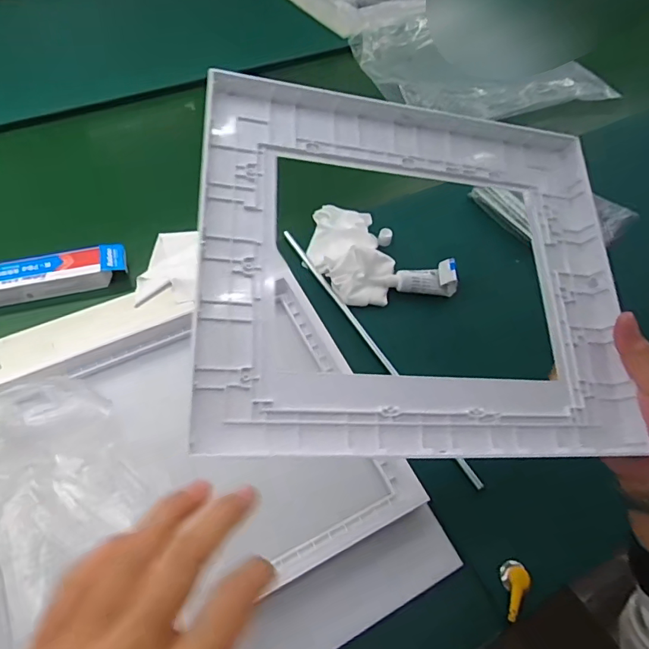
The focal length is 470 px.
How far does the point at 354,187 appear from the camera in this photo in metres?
0.665

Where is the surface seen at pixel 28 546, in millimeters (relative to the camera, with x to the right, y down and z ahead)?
(-182, 136, 289)

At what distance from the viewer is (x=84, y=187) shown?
2.612 ft

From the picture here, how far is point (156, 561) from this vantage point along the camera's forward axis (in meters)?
0.191

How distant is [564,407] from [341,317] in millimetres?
257

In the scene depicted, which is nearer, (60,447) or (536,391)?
(536,391)

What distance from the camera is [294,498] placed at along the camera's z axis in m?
0.443

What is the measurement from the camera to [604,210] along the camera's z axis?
0.589 metres

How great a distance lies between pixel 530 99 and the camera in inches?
30.55

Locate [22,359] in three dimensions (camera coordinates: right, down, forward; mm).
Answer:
(-319, 37, 487)

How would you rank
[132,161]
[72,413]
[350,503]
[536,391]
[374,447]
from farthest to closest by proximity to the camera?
1. [132,161]
2. [350,503]
3. [72,413]
4. [536,391]
5. [374,447]

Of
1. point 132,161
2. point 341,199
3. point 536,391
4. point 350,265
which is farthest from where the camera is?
point 132,161

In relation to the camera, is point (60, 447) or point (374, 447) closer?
point (374, 447)

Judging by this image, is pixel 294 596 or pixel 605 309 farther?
pixel 294 596

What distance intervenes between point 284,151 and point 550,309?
22.6cm

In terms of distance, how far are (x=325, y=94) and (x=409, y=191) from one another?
0.310m

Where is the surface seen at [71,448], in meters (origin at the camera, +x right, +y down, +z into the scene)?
(-0.216, 0.105, 0.399)

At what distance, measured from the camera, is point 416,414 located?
29.9 cm

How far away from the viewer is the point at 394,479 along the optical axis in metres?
0.439

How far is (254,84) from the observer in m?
0.323

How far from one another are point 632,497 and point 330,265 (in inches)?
13.79

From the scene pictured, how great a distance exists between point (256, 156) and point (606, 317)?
27.9 centimetres

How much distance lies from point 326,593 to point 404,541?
0.082 m
